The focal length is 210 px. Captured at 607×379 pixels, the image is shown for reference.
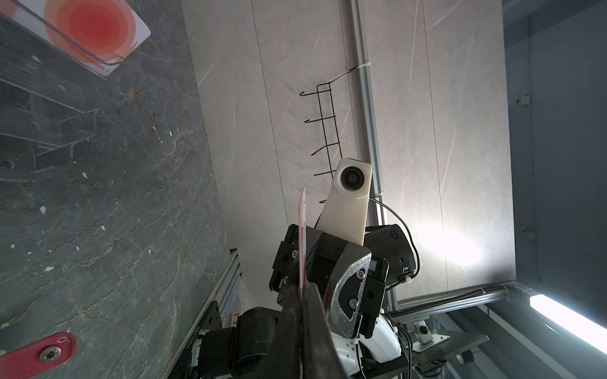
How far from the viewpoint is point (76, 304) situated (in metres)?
0.198

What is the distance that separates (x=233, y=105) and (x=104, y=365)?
0.570m

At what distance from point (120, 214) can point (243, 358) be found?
26.2 centimetres

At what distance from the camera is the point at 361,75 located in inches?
24.23

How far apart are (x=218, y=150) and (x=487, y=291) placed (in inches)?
38.97

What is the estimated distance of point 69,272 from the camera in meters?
0.195

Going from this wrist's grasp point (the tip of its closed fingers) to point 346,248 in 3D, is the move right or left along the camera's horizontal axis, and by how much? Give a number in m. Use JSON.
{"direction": "right", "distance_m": 0.036}

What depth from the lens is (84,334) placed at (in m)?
0.201

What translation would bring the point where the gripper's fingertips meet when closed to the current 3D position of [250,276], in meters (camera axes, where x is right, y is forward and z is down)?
(-0.171, 0.603, 0.245)

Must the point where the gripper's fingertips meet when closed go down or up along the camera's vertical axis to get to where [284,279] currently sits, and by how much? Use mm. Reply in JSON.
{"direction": "down", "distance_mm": 40}

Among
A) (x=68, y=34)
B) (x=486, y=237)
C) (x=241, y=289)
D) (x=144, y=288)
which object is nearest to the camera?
(x=68, y=34)

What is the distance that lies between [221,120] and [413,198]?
649 millimetres

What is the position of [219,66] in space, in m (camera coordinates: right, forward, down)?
(-0.246, 0.622, -0.310)

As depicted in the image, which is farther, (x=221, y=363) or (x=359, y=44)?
(x=359, y=44)

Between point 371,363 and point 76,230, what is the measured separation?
1.663 feet

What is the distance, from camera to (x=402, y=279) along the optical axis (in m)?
0.274

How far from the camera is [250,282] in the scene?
2.297 feet

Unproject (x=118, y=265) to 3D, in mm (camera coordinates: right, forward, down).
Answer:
(-216, 248, 94)

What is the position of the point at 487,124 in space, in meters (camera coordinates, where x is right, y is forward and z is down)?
(0.590, 0.678, -0.164)

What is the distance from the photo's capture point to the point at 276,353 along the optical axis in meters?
0.059

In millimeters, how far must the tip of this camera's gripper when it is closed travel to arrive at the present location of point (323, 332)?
30

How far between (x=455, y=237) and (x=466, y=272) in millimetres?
128

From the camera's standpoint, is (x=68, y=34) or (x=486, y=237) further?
(x=486, y=237)

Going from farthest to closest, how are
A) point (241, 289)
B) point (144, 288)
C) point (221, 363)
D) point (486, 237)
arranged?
point (486, 237) > point (241, 289) > point (221, 363) > point (144, 288)

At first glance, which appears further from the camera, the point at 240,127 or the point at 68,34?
the point at 240,127

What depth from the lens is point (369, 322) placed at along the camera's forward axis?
187mm

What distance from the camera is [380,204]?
0.642 metres
